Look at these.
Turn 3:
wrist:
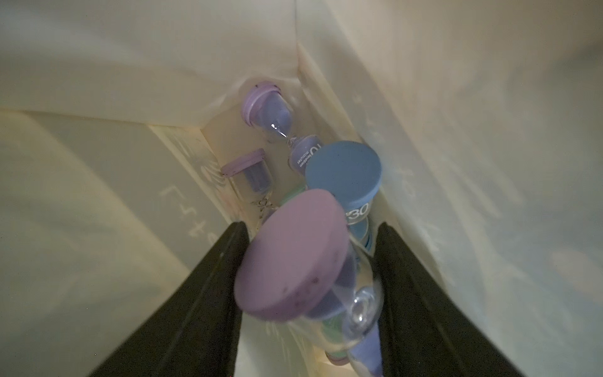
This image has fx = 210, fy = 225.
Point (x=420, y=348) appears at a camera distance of 6.0 cm.
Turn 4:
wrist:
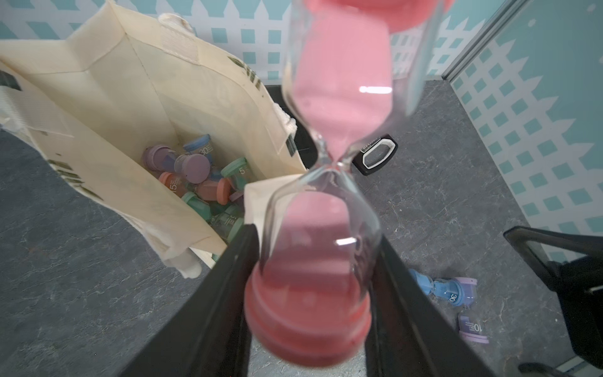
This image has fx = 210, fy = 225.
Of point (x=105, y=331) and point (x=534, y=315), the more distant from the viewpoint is point (x=534, y=315).
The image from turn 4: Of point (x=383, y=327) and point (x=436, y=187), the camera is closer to point (x=383, y=327).
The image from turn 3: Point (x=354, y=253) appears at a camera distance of 8.1 cm.
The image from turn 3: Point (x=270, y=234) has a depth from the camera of 9.0 cm.
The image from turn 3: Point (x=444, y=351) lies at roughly 5.1 cm from the camera.
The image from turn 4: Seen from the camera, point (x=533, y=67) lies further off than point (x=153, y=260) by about 15.3 cm.
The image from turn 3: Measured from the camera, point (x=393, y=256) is 7.7 cm away.
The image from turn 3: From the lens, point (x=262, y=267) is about 8.1 cm away.
